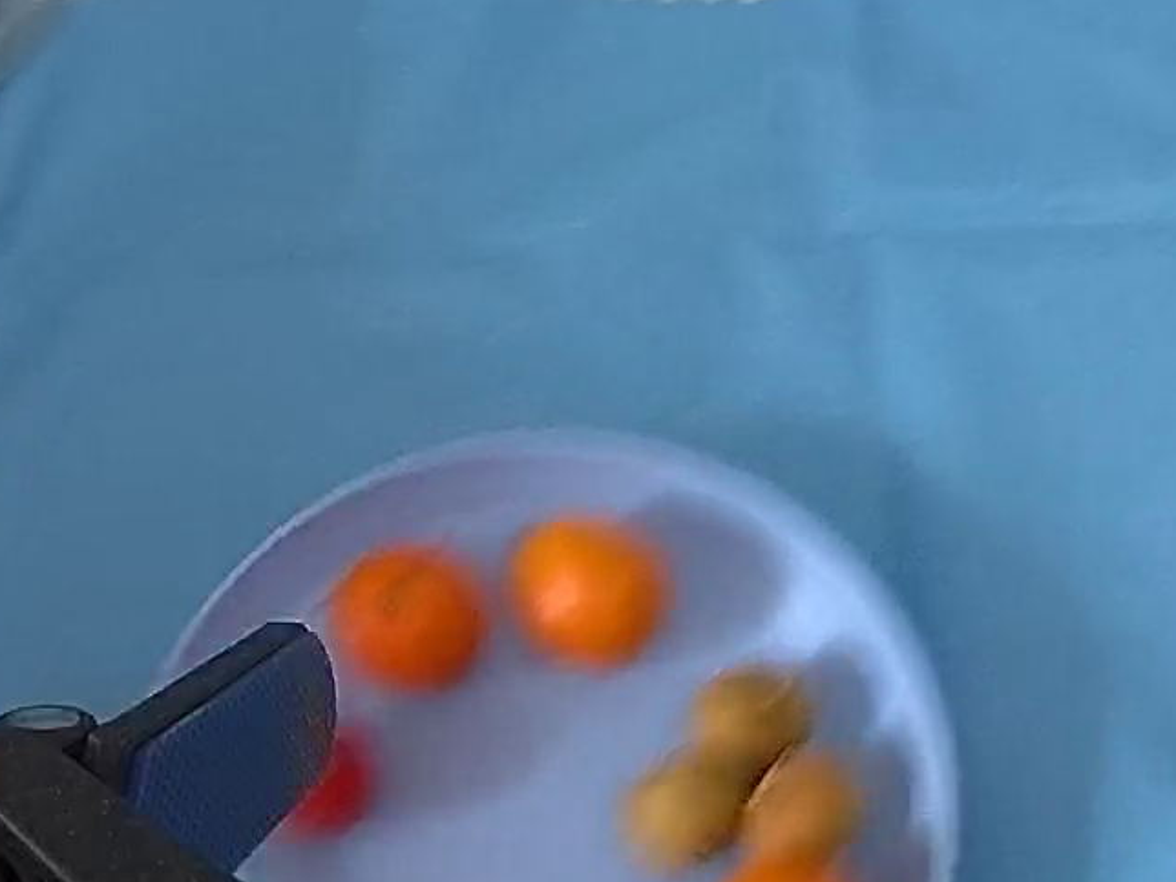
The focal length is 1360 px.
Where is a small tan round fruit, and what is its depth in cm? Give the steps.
Position in the image: (806, 809)
Opposite edges: (745, 803), (862, 803)
Apparent span = 862 − 745 = 117 px
Actual span ≈ 2.5 cm
Depth = focal length × actual span ÷ apparent span = 1360 × 2.5 ÷ 117 = 29.1 cm
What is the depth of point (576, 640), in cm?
31.2
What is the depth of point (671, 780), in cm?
28.8
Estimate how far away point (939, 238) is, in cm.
40.1
